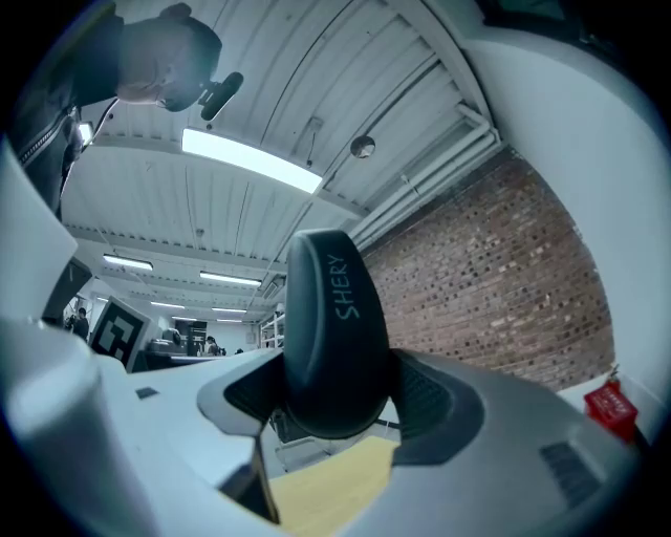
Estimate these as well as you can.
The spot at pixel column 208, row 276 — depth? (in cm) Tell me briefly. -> Depth: 239 cm.
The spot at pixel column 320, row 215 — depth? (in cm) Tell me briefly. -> Depth: 215 cm.
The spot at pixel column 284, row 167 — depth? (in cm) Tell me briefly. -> Depth: 109 cm.
